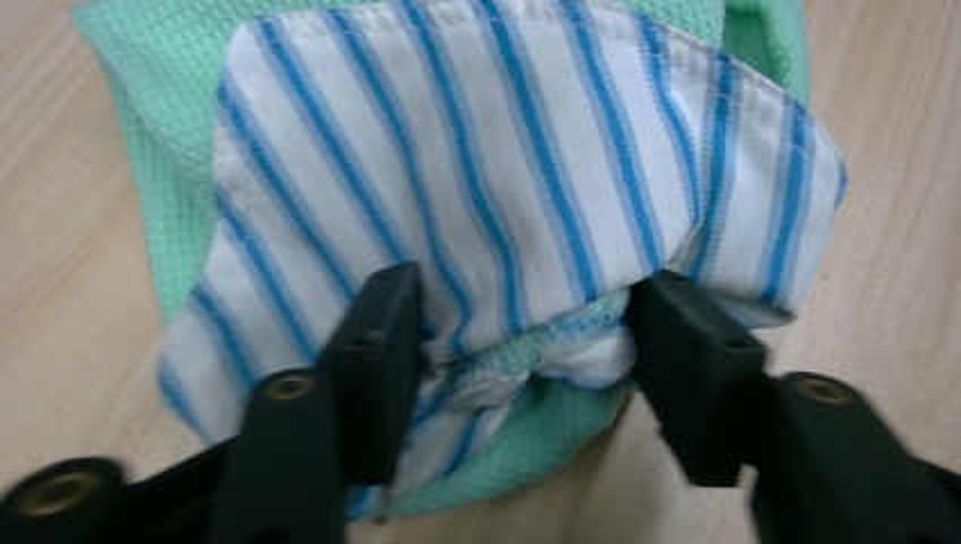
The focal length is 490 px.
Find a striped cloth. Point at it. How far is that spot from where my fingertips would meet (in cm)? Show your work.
Where the fingertips would meet: pixel (522, 304), depth: about 11.4 cm
Striped cloth: pixel (517, 141), depth: about 8.4 cm
Forward = object depth - fingertip depth = 8.4 - 11.4 = -3.0 cm
Right of the fingertips: about -0.3 cm
Down from the fingertips: about -3.0 cm
Straight-line distance = sqrt(forward^2 + right^2 + down^2) = sqrt((-3.0)^2 + (-0.3)^2 + (-3.0)^2) = 4.3 cm
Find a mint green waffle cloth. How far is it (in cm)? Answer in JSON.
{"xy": [157, 39], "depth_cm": 9.9}
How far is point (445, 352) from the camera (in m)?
0.091
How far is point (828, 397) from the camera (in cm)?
6.3
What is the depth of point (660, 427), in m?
0.081
